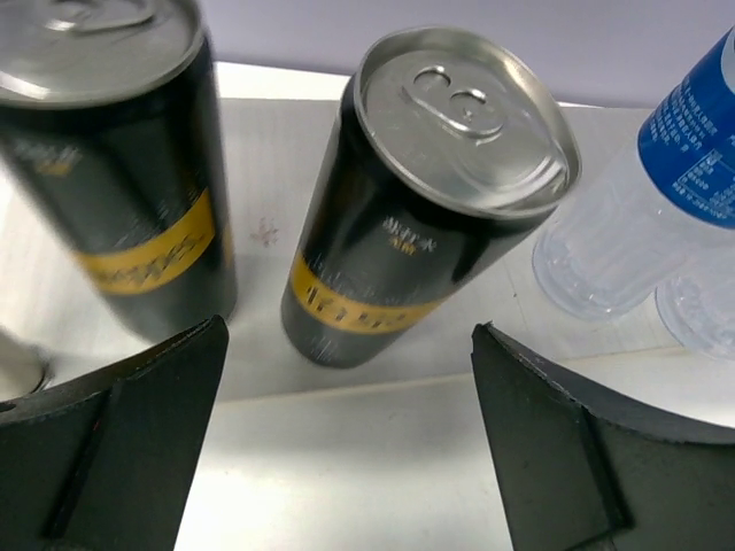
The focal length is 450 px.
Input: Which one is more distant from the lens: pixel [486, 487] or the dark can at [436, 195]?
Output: Pixel [486, 487]
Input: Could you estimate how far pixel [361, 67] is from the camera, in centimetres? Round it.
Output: 10 centimetres
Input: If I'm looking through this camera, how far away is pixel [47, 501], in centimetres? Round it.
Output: 7 centimetres
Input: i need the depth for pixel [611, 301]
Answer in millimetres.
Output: 240 millimetres
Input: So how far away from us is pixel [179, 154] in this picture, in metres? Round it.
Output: 0.11 metres
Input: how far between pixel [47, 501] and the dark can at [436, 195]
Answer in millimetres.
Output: 84 millimetres
